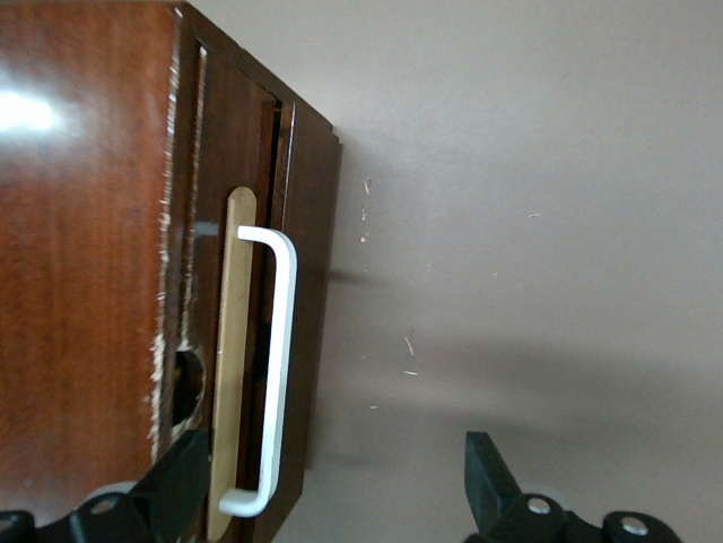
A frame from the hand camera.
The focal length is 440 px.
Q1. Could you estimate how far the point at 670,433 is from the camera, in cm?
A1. 34.0 cm

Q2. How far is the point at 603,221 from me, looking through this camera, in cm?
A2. 33.6 cm

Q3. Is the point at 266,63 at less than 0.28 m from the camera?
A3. no

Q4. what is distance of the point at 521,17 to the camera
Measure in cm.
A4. 33.7 cm

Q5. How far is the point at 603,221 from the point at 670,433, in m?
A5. 0.175 m

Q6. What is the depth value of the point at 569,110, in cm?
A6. 33.5 cm

